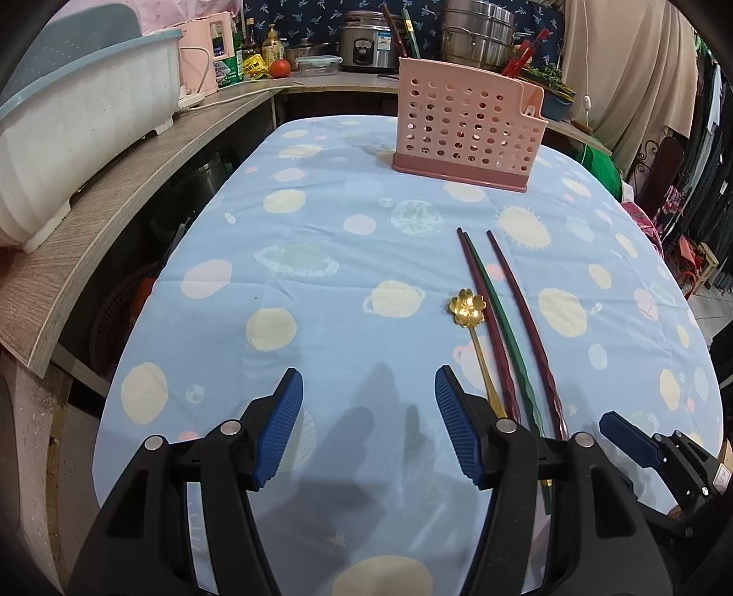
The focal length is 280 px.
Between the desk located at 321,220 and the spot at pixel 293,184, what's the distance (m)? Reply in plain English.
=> 0.083 metres
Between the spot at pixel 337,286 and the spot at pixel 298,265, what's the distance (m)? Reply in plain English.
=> 0.039 metres
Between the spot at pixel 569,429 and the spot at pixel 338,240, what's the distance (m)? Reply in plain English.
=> 0.234 metres
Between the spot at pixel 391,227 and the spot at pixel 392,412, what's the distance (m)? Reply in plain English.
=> 0.164 metres
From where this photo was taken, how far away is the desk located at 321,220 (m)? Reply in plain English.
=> About 0.257 metres.
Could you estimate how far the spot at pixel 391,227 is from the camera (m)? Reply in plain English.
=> It's about 0.252 metres away.
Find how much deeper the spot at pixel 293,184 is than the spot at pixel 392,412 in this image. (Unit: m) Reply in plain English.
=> by 0.147 metres
